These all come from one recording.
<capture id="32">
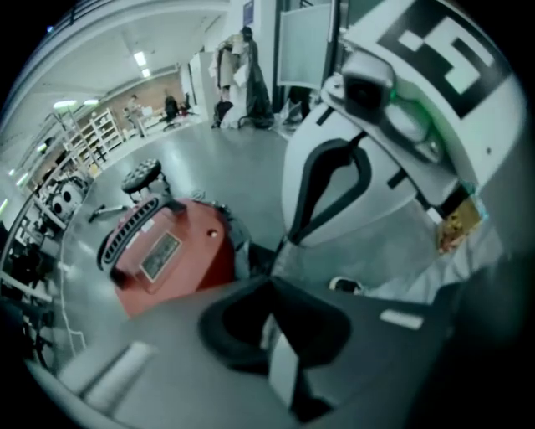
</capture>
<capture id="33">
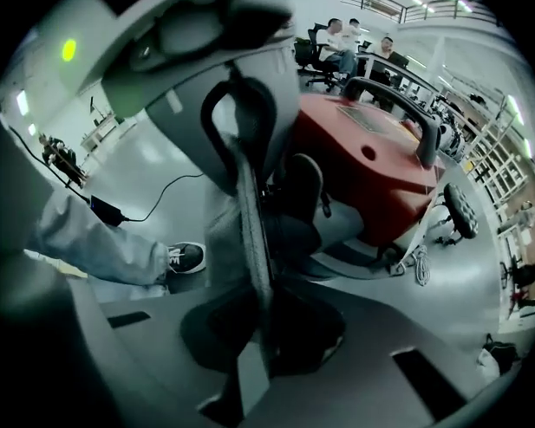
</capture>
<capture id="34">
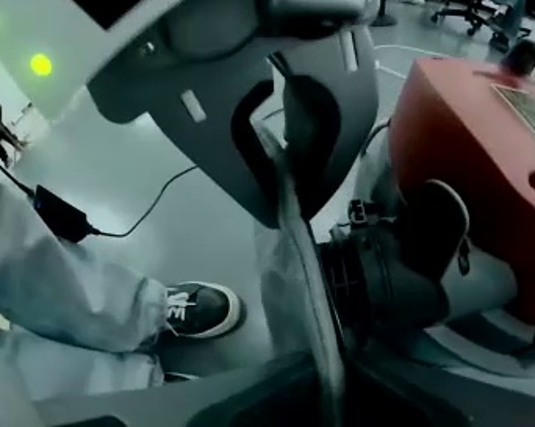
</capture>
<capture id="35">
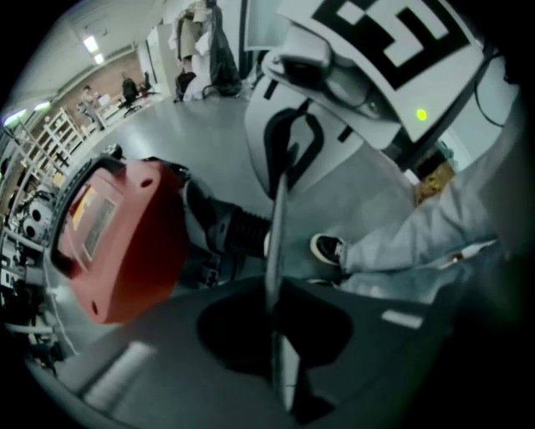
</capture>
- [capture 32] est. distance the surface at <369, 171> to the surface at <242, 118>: 203 cm
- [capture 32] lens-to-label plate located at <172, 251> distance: 13 cm
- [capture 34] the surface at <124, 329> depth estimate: 39 cm
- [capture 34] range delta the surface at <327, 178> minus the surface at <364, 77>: 3 cm
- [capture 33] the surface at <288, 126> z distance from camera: 8 cm
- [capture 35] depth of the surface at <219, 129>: 86 cm
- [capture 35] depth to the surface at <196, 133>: 84 cm
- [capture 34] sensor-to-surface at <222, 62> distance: 7 cm
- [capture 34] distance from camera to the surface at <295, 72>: 8 cm
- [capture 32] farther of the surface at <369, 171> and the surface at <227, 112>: the surface at <227, 112>
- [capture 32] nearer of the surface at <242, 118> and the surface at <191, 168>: the surface at <191, 168>
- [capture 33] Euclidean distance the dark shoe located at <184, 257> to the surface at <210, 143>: 52 cm
